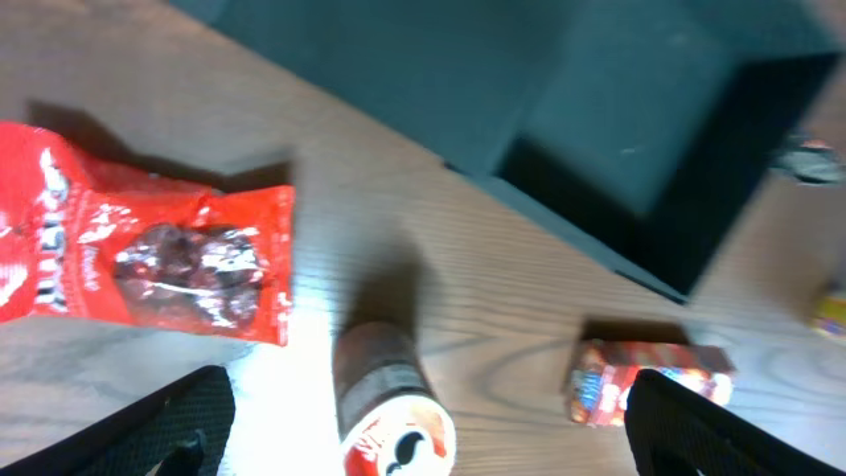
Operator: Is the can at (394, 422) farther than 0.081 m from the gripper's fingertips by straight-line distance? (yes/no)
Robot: Yes
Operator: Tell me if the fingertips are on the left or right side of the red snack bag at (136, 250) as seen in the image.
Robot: Right
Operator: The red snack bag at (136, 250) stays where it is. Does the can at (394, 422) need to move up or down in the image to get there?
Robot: Up
